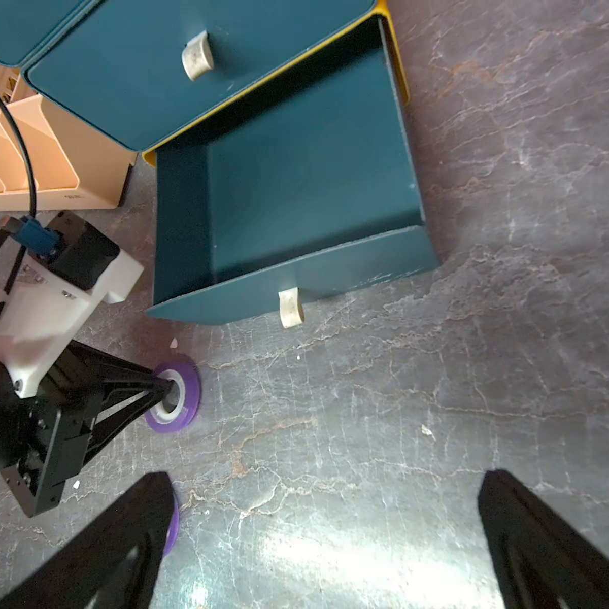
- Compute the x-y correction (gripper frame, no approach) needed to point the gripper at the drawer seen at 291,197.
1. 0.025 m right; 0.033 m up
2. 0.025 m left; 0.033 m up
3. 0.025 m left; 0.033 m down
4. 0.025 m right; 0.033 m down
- 2
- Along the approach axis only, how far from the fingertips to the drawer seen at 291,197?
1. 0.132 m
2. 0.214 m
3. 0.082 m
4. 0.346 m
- 2
